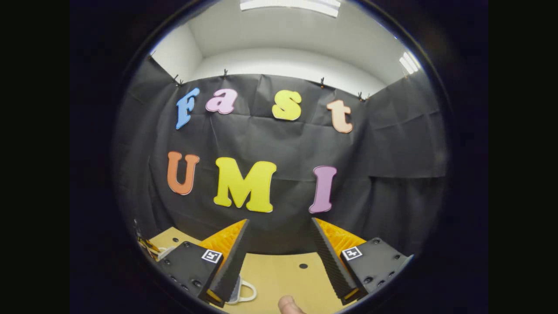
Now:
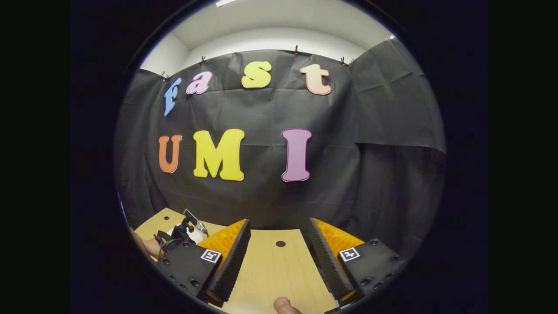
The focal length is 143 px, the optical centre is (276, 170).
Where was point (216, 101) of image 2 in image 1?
[244, 127]
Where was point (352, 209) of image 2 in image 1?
[362, 234]
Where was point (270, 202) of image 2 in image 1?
[294, 232]
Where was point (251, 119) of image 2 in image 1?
[282, 153]
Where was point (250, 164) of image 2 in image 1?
[280, 197]
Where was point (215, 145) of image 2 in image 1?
[243, 176]
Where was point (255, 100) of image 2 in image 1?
[286, 133]
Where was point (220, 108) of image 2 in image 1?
[248, 136]
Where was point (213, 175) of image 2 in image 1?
[239, 205]
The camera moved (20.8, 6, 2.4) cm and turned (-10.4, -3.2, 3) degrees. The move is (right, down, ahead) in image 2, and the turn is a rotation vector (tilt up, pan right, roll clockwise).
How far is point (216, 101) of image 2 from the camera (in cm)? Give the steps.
Match in image 1: (244, 127)
Lens distortion: too large to triangulate
Depth ~ 73.1 cm
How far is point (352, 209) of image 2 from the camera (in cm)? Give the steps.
Match in image 1: (362, 234)
Lens distortion: too large to triangulate
Depth ~ 90.1 cm
